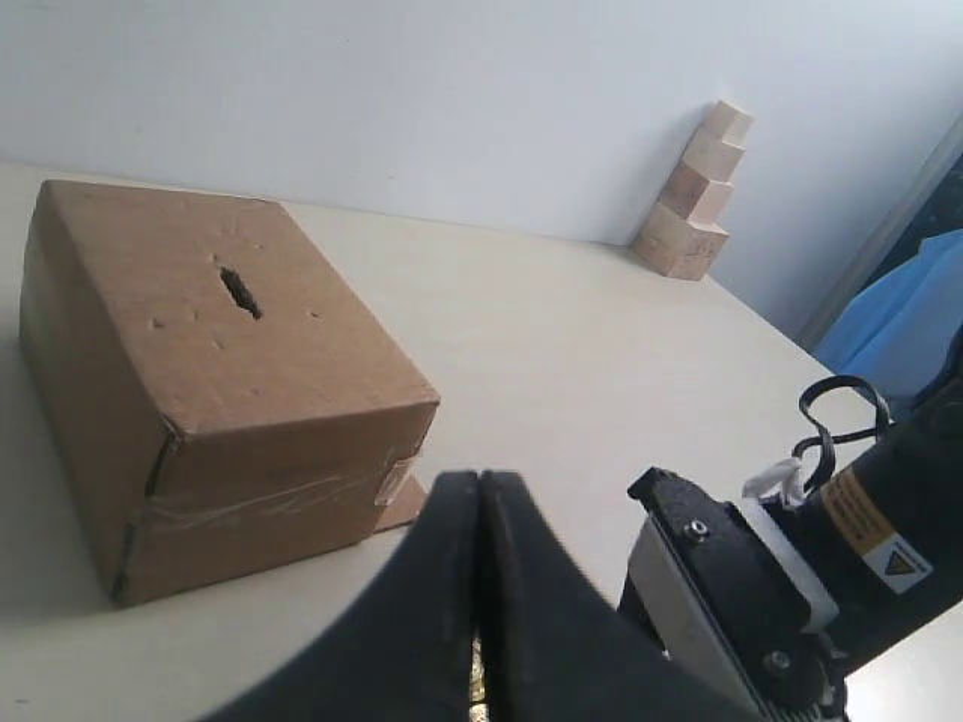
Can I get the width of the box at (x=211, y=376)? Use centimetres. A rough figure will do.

17 cm

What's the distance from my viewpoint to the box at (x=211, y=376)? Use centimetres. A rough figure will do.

31 cm

